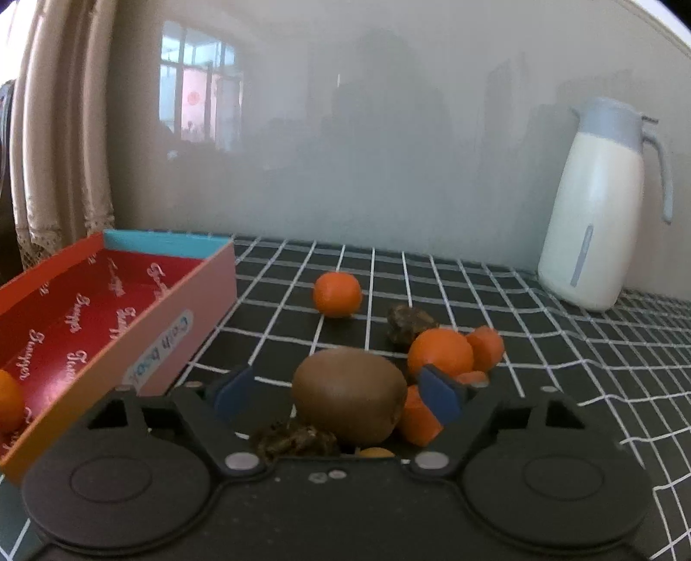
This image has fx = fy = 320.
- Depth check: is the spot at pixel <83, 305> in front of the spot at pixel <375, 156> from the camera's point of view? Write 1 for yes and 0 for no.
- 1
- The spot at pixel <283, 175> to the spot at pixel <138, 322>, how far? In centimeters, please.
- Approximately 34.0 centimetres.
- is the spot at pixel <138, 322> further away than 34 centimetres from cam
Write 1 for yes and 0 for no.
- 0
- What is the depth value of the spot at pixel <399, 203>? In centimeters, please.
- Close to 42.2 centimetres.
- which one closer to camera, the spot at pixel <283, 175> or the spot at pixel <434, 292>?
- The spot at pixel <434, 292>, it seems.
